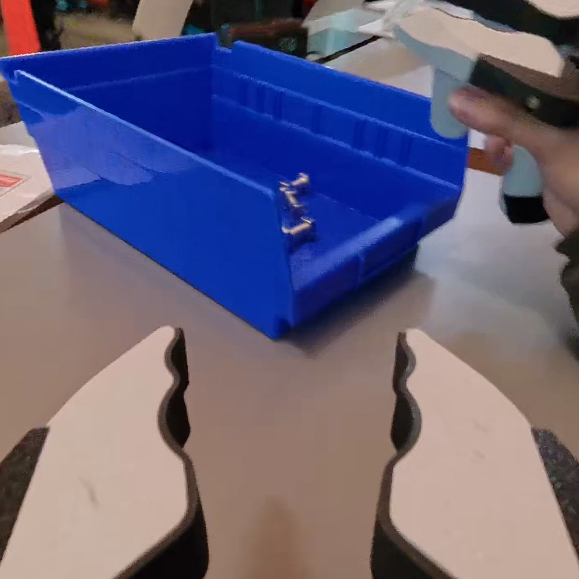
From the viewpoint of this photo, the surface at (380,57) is 36.5 in away.
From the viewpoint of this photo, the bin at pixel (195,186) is 10.7 in away.
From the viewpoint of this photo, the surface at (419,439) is 3.3 in away.
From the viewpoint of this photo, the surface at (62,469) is 3.0 in away.
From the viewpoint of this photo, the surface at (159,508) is 2.7 in away.
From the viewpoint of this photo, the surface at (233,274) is 11.6 in away.
